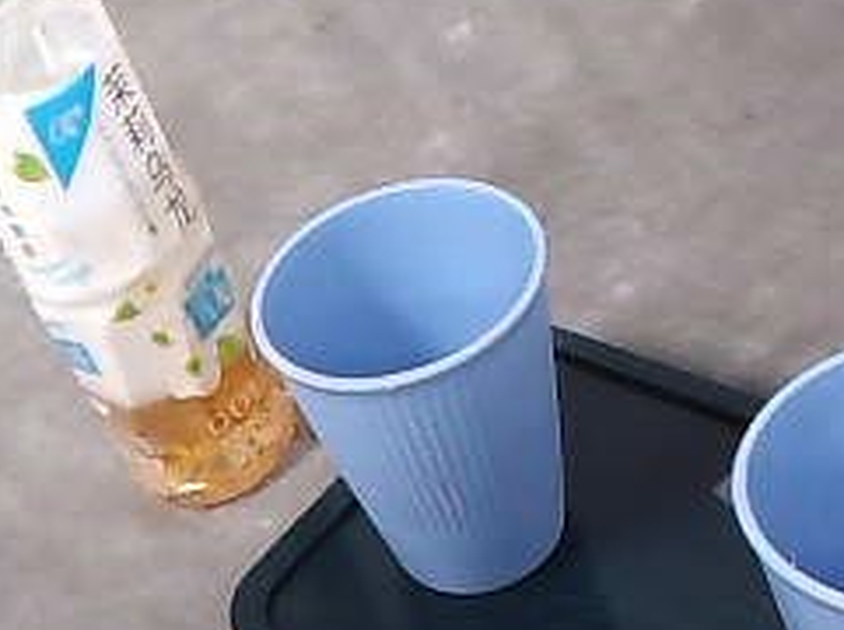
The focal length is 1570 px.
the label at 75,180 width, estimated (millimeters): 57
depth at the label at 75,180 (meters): 0.434
